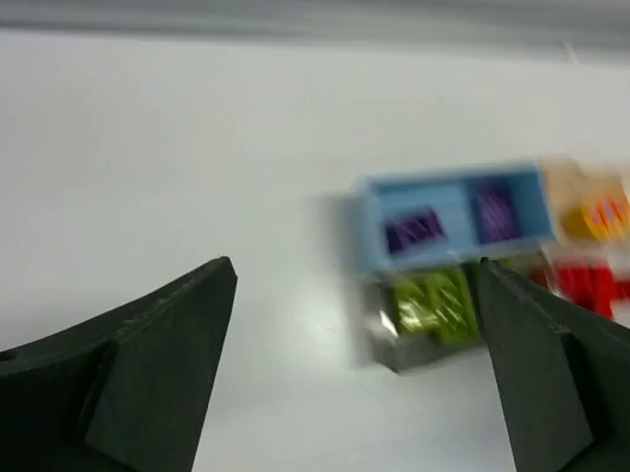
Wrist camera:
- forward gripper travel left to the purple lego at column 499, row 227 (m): 0.20
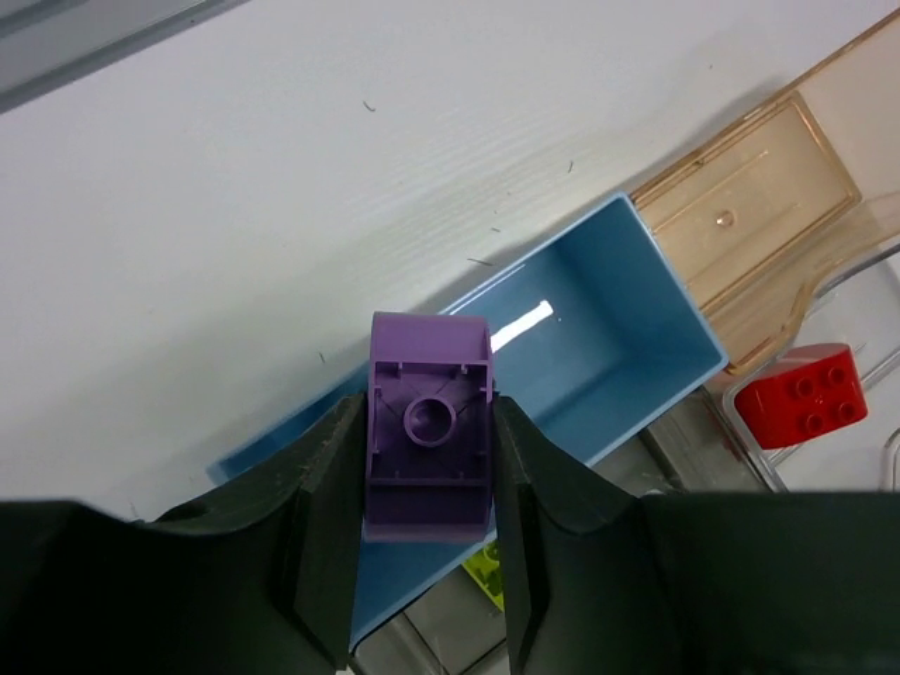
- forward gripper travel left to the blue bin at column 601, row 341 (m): 0.08
